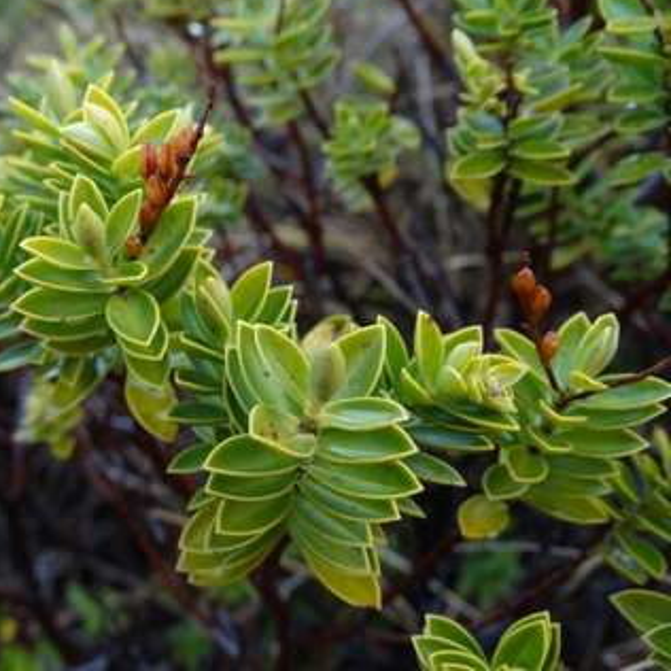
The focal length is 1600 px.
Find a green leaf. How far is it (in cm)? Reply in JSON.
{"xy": [366, 444], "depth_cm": 26.8}
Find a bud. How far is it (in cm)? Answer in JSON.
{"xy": [90, 234], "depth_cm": 27.7}
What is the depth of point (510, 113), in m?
0.33
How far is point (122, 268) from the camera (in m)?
0.28
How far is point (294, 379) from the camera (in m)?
0.27
